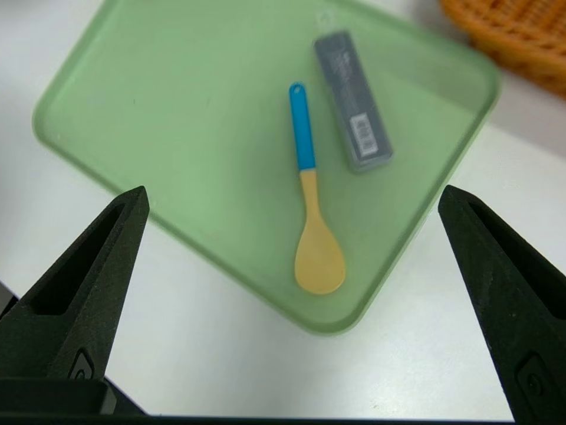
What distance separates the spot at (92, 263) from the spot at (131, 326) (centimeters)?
29 centimeters

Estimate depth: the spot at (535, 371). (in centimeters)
8 centimeters

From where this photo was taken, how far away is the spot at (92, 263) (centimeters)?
9 centimeters

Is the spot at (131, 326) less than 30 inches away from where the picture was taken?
Yes

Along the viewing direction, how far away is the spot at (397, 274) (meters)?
0.32 meters

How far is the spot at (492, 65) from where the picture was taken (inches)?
13 inches

